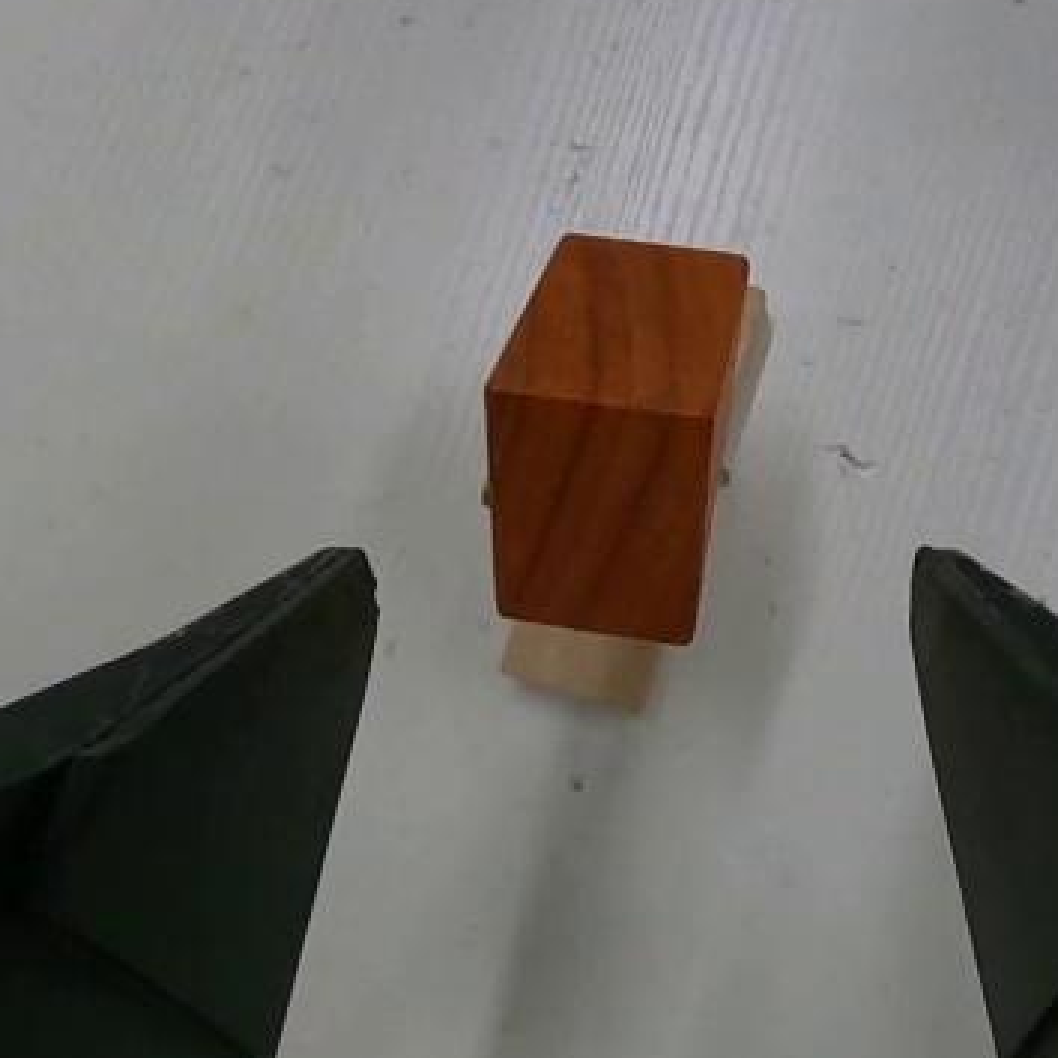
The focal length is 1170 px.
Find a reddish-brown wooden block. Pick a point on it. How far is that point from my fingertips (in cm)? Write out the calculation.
Where the fingertips would meet: pixel (631, 577), depth ≈ 14.9 cm
Reddish-brown wooden block: pixel (605, 396), depth ≈ 14.6 cm
Forward = object depth - fingertip depth = 14.6 - 14.9 = -0.3 cm
Right of the fingertips ≈ -0.3 cm
Down from the fingertips ≈ -2.3 cm
Total distance = √(forward² + right² + down²) = √((-0.3)² + (-0.3)² + (-2.3)²) = 2.3 cm
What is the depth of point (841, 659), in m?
0.240
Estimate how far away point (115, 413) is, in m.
0.258
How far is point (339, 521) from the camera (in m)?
0.251
